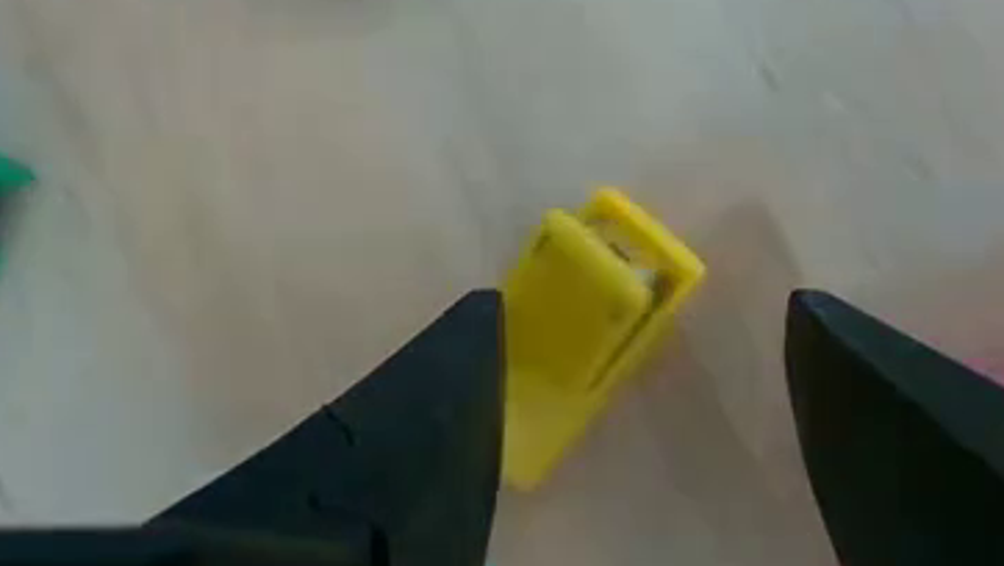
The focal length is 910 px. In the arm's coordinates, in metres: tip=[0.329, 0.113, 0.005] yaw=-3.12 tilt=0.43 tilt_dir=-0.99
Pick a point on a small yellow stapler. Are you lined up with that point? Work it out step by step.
Small yellow stapler: at (606, 276)
Going straight down, the gripper lands at: (677, 330)
Error right in the picture ~ -0.008 m
Error up in the picture ~ 0.007 m
Picture right, in the arm's axes = (cos(yaw), sin(yaw)) = (cos(-3.12), sin(-3.12)) = (-1.000, -0.022)
Picture up, in the arm's axes = (-sin(yaw), cos(yaw)) = (0.022, -1.000)
Move = error right * picture right + error up * picture up = -0.008 * (-1.000, -0.022) + 0.007 * (0.022, -1.000) = (0.008, -0.007) m
Goal = tip + move = (0.329, 0.113) + (0.008, -0.007) = (0.337, 0.106) m
Length of the move = sqrt(0.008**2 + (-0.007)**2) = 0.011 m
Lined up (within 0.02 m)? 0.011 < 0.02, so yes
